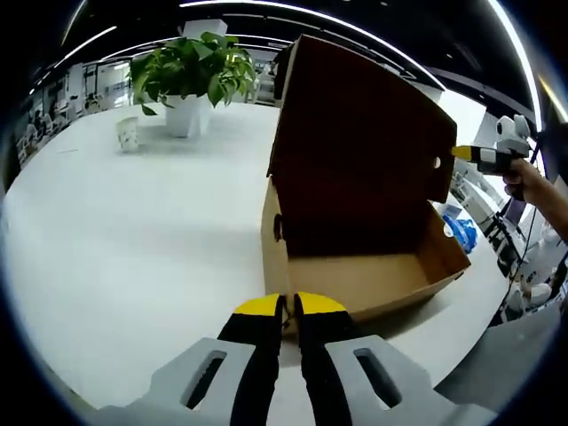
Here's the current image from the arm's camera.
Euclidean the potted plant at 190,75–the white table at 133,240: 0.359 meters
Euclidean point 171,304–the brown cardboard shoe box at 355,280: 0.223 meters
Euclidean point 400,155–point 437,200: 0.135 meters
